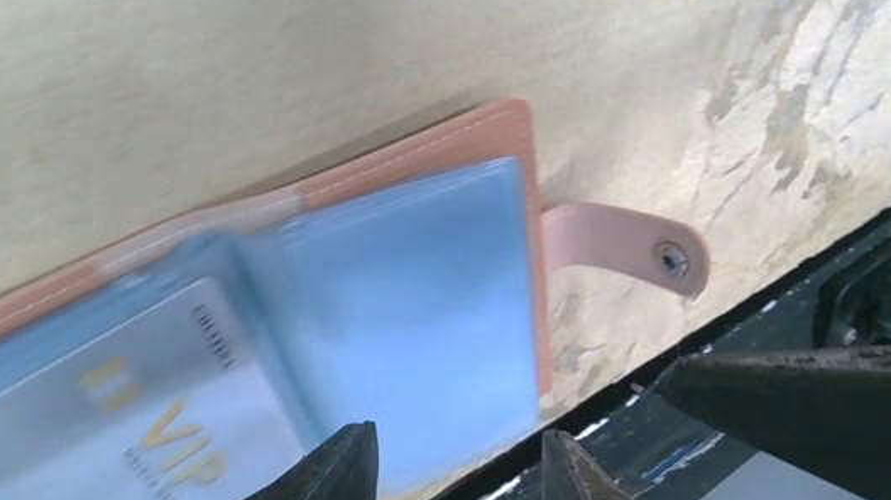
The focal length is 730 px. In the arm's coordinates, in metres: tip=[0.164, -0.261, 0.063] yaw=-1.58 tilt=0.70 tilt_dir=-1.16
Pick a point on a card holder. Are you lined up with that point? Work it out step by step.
Card holder: at (382, 260)
Going straight down, the gripper lands at: (350, 340)
Gap right in the image ≈ 0.008 m
Gap up in the image ≈ 0.022 m
Image right, in the arm's axes = (cos(yaw), sin(yaw)) = (cos(-1.58), sin(-1.58)) = (-0.009, -1.000)
Image up, in the arm's axes = (-sin(yaw), cos(yaw)) = (1.000, -0.009)
Move = gap right × image right + gap up × image up = 0.008 × (-0.009, -1.000) + 0.022 × (1.000, -0.009) = (0.022, -0.008) m
Goal = tip + move = (0.164, -0.261) + (0.022, -0.008) = (0.186, -0.269) m
Distance to move = √(0.022² + (-0.008)²) = 0.023 m
Lined up (within 0.02 m)? 0.023 ≥ 0.02, so no
